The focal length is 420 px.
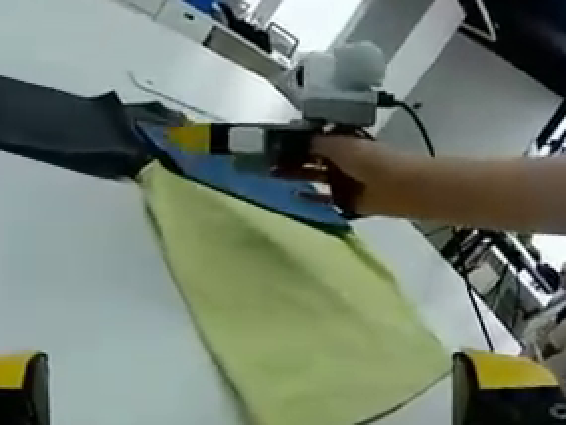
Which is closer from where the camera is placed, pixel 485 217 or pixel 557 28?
pixel 485 217

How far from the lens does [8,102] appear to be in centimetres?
29.8

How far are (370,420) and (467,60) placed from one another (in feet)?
18.63

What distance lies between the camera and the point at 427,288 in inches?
26.28

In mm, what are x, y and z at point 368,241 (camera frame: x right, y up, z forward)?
(136, -46, 660)

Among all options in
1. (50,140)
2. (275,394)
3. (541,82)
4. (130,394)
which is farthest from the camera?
(541,82)

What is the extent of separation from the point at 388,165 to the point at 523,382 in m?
0.25

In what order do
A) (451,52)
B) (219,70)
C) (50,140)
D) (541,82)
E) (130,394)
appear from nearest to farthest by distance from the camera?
(130,394) < (50,140) < (219,70) < (541,82) < (451,52)

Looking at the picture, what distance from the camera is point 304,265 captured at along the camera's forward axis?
0.43 m

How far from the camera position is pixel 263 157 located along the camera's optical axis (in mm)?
309

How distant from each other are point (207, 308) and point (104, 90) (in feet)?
1.06

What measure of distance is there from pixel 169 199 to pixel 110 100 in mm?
154

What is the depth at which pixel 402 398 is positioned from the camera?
342mm

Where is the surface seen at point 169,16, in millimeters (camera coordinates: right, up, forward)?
(-677, 1190, 2291)

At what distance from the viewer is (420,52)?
4.41 meters

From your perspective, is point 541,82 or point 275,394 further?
point 541,82

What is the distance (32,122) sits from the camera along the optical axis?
11.85 inches

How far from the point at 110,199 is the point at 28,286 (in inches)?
4.90

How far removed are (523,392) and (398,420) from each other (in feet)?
0.87

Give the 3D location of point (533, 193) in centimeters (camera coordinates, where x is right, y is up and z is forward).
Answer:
(21.4, 1.2, 31.1)

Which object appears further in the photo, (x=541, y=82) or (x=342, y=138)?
(x=541, y=82)

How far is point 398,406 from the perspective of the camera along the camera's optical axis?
33.2 cm

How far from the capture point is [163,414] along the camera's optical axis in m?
0.19
